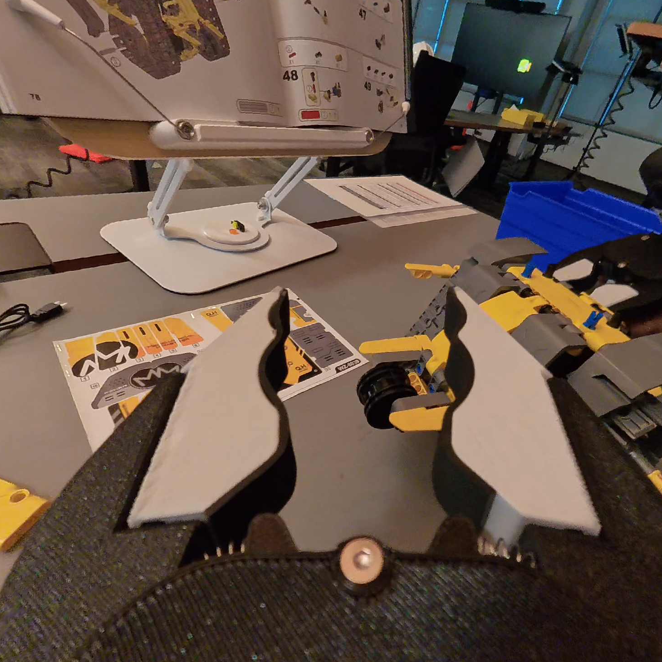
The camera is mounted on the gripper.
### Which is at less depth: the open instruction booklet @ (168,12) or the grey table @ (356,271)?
the open instruction booklet

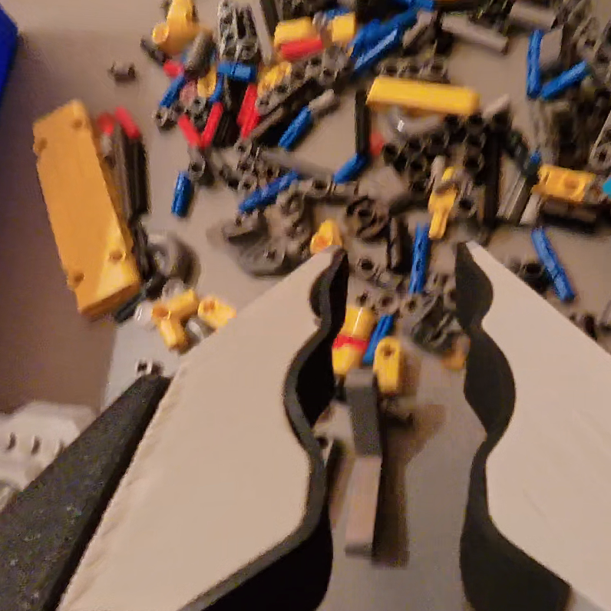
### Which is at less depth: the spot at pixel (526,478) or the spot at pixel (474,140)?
the spot at pixel (526,478)

